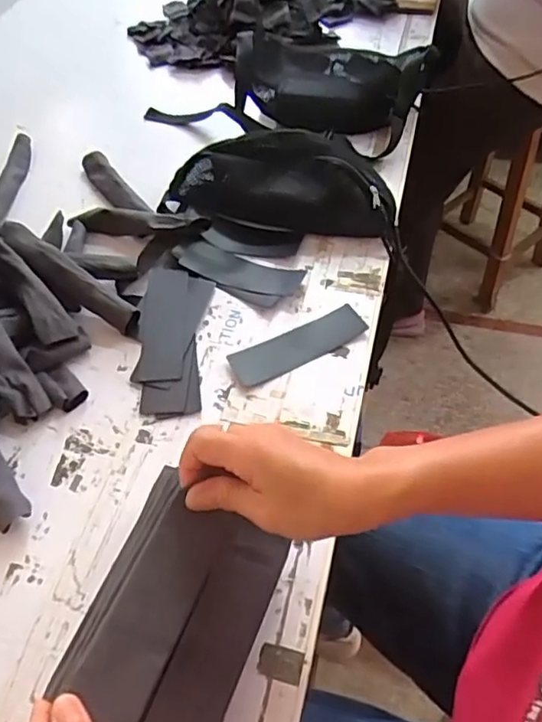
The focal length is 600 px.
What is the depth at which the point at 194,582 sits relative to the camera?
1.343 ft

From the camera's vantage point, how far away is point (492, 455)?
39.5 centimetres

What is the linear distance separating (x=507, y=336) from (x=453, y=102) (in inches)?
27.43

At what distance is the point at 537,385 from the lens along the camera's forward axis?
1531mm

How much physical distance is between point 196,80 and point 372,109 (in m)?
0.31

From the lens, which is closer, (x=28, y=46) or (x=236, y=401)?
(x=236, y=401)

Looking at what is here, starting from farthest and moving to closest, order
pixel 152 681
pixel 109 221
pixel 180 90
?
1. pixel 180 90
2. pixel 109 221
3. pixel 152 681

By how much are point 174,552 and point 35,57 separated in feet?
3.25

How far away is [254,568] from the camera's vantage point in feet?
1.49

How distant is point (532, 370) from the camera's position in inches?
61.15

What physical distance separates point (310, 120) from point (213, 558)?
70.5 centimetres

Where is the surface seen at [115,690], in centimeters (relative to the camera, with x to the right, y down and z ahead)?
(-9.1, 19.1, 36.7)

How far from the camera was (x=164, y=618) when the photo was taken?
0.39 m

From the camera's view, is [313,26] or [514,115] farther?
[514,115]

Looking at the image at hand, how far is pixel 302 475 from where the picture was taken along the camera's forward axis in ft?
1.28

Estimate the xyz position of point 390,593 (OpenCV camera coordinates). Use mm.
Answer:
(109, 211, 569)

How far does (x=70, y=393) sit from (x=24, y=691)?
0.25 m

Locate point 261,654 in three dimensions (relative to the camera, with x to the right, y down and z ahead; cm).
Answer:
(-0.7, 21.7, 46.7)

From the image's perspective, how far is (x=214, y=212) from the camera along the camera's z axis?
2.435ft

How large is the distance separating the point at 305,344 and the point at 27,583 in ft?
1.09

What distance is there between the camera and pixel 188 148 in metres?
0.91

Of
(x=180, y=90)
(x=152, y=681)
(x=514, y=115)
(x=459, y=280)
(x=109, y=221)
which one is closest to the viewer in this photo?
(x=152, y=681)

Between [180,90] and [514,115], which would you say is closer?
[180,90]
